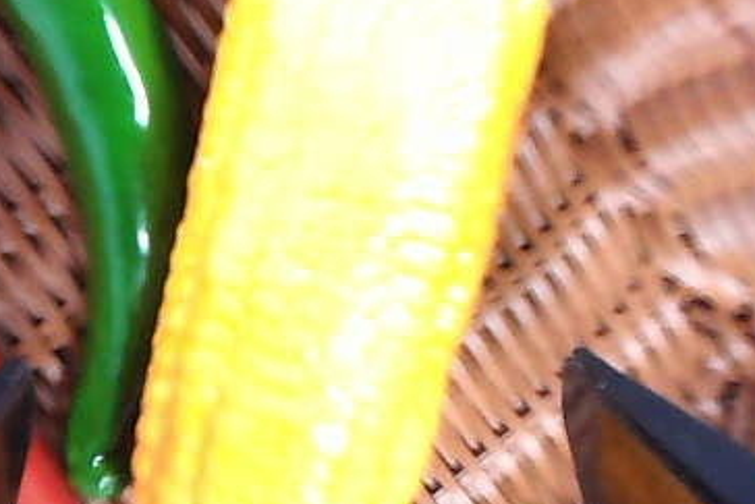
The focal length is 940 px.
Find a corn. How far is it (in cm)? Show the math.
Position in the image: (390, 7)
Edges: (189, 192), (486, 258)
Apparent size = sqrt((486 - 189)^2 + (258 - 192)^2) = 304 px
Actual size ≈ 4.3 cm
Depth = focal length * actual size / apparent size = 940 * 4.3 / 304 = 13.3 cm
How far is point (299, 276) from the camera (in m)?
0.124
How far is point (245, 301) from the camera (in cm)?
12.5
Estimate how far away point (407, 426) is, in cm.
12.8
